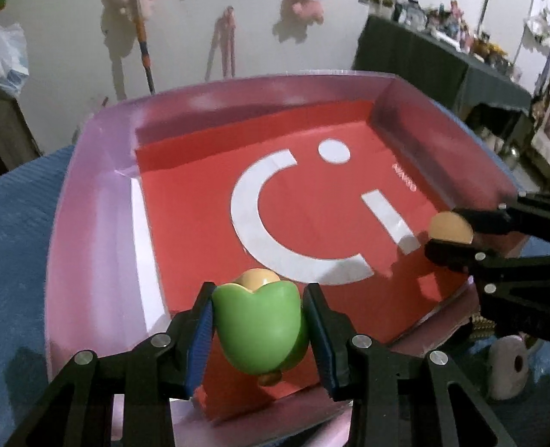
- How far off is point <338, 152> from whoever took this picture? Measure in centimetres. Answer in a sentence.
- Point <338, 152> has a depth from the camera of 25.0 centimetres.
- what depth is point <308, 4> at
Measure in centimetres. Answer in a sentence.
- As far as I can tell, point <308, 4> is 87.8 centimetres from the camera.
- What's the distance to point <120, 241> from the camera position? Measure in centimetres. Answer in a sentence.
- The distance between the camera and point <120, 241> comes out to 17.4 centimetres.
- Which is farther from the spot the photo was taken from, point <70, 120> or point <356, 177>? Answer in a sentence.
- Between point <70, 120> and point <356, 177>, the more distant from the lens is point <70, 120>.
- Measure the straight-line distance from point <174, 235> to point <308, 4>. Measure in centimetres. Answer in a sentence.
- Between point <174, 235> and point <308, 4>, the distance is 123.3 centimetres.
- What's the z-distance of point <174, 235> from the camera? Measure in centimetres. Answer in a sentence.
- From the lens, point <174, 235> is about 18.3 centimetres away.
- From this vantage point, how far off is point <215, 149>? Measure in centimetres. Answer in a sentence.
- The distance between the camera and point <215, 149> comes out to 22.8 centimetres.
